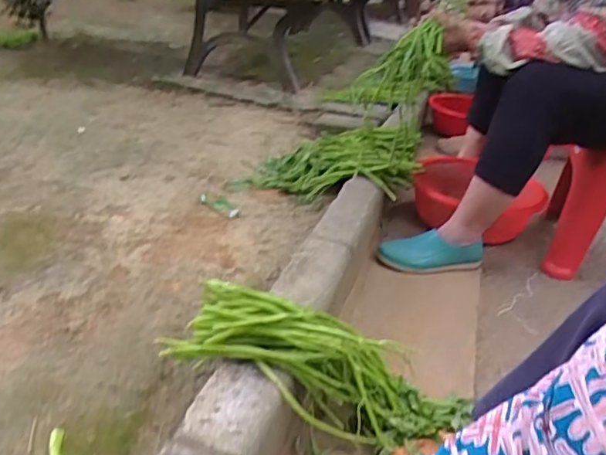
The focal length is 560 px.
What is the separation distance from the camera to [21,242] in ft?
3.497

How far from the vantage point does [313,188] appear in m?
1.411

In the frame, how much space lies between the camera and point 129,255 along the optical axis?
3.582 feet

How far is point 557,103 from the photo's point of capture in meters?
1.111

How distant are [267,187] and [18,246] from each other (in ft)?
2.000

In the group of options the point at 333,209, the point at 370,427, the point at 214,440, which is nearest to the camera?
the point at 214,440

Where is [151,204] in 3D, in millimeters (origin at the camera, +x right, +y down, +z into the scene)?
(-345, -53, 1295)

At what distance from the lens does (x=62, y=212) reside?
1226mm

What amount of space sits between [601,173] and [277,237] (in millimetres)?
729

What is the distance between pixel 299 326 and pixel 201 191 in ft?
2.558

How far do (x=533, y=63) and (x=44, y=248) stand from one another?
100.8cm

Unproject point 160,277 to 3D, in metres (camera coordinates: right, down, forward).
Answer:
(-0.256, 0.090, 1.017)

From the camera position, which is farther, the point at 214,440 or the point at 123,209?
the point at 123,209

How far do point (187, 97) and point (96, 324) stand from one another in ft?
5.055

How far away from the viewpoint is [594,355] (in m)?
0.217

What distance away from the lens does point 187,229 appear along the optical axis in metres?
1.218

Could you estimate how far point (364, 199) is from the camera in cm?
127.4

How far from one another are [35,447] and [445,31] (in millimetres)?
1045

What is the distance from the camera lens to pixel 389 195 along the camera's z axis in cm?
139.0

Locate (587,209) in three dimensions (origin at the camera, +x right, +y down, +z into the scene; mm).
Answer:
(641, -40, 1247)

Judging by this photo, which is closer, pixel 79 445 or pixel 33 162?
pixel 79 445

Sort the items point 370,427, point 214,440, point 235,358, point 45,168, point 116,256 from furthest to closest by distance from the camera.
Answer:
point 45,168, point 116,256, point 370,427, point 235,358, point 214,440

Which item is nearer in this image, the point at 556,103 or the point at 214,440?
the point at 214,440
